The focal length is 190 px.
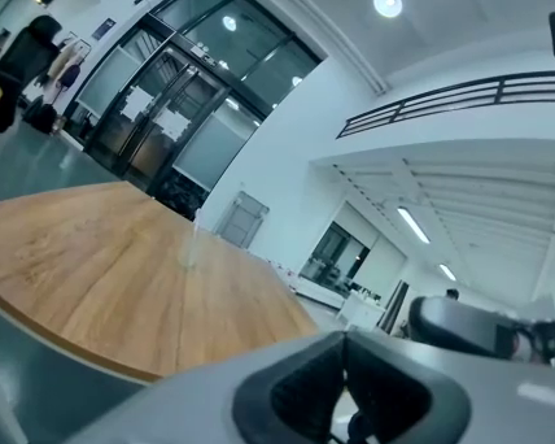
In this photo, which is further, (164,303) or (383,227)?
(383,227)

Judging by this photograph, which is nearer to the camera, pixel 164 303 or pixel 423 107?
pixel 164 303

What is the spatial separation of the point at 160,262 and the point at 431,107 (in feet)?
9.036

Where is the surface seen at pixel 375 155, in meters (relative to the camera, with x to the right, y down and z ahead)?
(1.128, -0.830, 2.088)

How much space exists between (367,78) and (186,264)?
4.573 meters

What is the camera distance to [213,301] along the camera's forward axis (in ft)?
1.642

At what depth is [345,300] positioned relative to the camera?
13.184 feet

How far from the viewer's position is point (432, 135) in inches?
51.82

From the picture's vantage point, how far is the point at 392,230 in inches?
171.65

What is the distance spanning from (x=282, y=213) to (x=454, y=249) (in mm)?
3418

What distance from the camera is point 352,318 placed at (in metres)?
3.588

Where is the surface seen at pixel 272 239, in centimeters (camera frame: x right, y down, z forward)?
(-8.7, 31.7, 361.7)

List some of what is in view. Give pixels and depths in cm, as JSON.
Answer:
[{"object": "cup", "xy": [189, 248], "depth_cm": 59.2}]

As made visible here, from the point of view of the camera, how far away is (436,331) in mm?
78

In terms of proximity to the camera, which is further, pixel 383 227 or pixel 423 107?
pixel 383 227

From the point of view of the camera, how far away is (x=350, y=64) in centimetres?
325.8

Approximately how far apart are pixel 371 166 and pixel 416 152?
53.25 inches

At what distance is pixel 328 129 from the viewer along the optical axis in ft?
11.576
